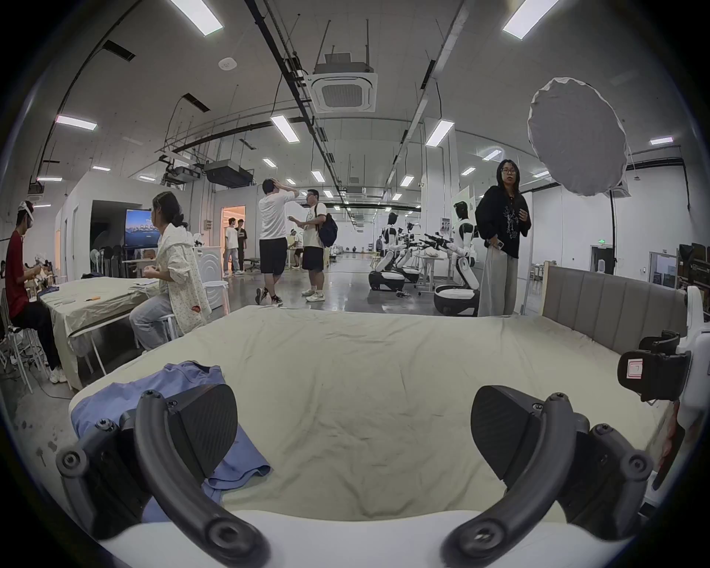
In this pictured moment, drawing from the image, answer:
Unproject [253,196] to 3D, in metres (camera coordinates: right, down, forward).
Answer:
(-3.680, -3.198, 6.606)

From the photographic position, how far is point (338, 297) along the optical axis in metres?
3.608

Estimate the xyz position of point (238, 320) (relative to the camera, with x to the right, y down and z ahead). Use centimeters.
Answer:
(-57.3, 17.7, 92.2)

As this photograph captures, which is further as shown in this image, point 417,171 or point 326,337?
point 417,171

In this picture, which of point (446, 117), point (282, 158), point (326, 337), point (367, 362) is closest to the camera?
point (367, 362)

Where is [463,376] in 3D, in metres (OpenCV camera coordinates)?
(0.322, 0.272, 0.531)

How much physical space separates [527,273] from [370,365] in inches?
113.17

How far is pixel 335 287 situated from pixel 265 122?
13.938ft

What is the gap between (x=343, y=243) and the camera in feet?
26.874

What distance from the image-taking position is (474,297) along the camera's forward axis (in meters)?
2.489

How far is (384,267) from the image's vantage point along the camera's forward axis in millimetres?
4236

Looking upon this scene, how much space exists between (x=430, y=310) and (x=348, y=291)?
174.6 centimetres

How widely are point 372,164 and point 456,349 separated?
934.1 cm

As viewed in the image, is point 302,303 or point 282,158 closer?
point 302,303

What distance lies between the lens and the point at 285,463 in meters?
0.255

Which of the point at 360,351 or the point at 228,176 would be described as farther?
the point at 228,176

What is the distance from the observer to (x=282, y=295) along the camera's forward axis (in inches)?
138.40

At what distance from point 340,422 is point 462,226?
2740 mm

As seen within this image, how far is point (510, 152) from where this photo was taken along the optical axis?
5647mm

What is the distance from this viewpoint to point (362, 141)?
677.5 cm

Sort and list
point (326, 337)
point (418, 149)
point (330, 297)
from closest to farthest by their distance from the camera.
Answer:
1. point (326, 337)
2. point (330, 297)
3. point (418, 149)

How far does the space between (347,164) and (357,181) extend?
36.43 inches

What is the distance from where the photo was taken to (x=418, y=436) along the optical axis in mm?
330
